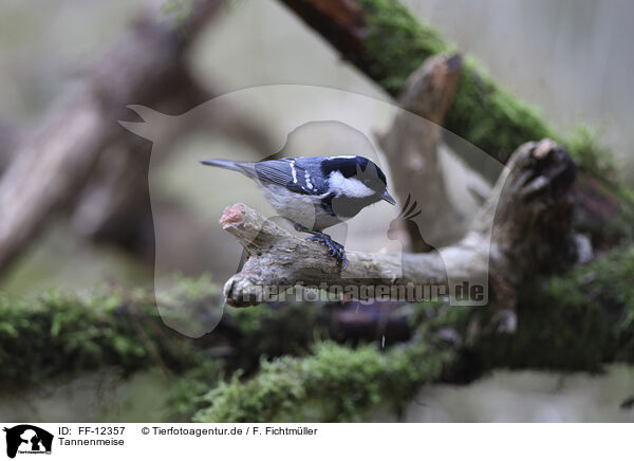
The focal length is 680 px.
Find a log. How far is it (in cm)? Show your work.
Location: (480, 256)
Endpoints: (226, 284), (569, 215)
Apparent size = sqrt((569 - 226)**2 + (284 - 215)**2) = 350 px
True size ~ 22.8 cm
Distance from the camera = focal length * true size / apparent size = 680 * 22.8 / 350 = 44.3 cm
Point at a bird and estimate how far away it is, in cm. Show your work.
Location: (316, 191)
Endpoints: (202, 162), (394, 204)
Apparent size = sqrt((394 - 202)**2 + (204 - 162)**2) = 197 px
True size ~ 10.0 cm
Distance from the camera = focal length * true size / apparent size = 680 * 10.0 / 197 = 34.5 cm
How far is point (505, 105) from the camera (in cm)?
54.6
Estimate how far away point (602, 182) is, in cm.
58.4
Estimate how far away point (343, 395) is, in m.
0.47
